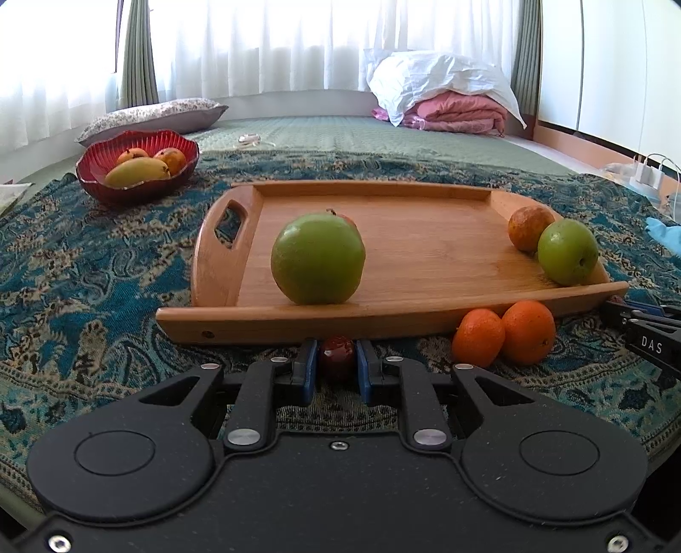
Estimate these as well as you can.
How much is the distance from point (264, 408) to the glossy dark red date at (336, 355)? Tell me briefly.
Answer:
Around 7.0 cm.
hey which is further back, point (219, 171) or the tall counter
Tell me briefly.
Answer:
I don't see a tall counter.
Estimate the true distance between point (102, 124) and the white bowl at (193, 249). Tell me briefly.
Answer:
No white bowl in view, so I can't say.
For point (518, 69) and the red bowl, whose distance to the camera is larger? Tell me briefly.
Answer:
I think point (518, 69).
Locate the wooden tray and estimate the distance from the camera (centimetres).
Answer:
(426, 260), 26.5 cm
